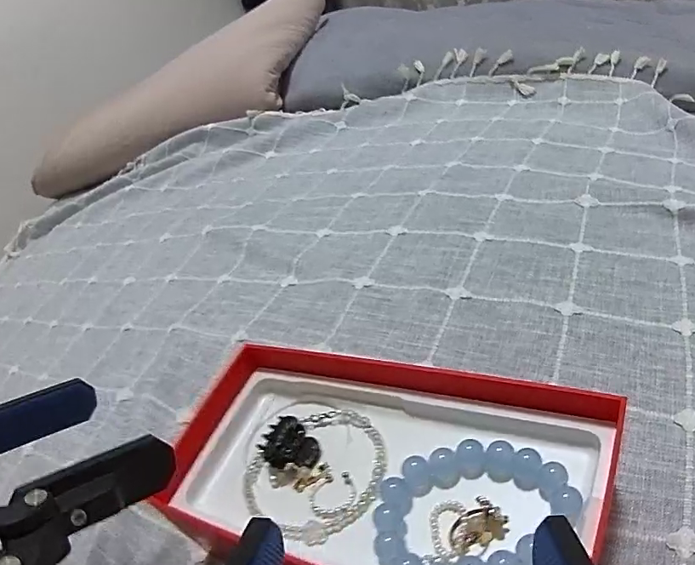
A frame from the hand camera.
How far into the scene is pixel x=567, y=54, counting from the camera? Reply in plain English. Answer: In camera coordinates, pixel x=567, y=54 has a depth of 24.2 inches.
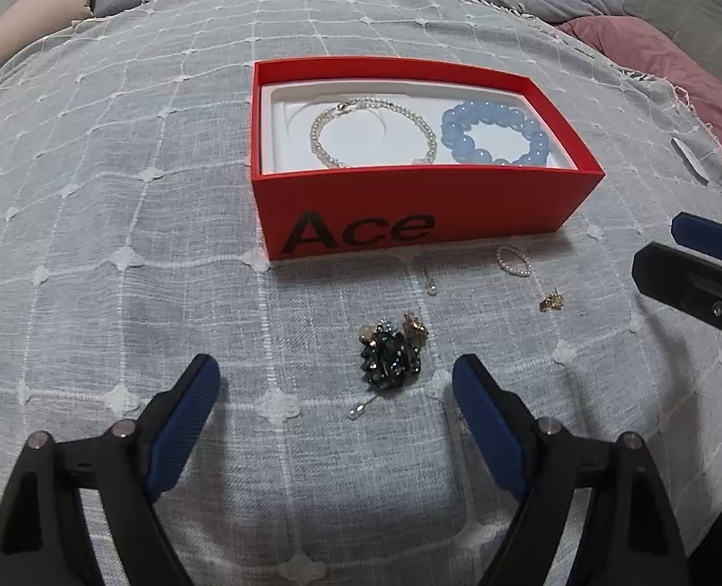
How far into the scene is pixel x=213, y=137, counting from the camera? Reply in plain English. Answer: In camera coordinates, pixel x=213, y=137 has a depth of 7.4 inches.
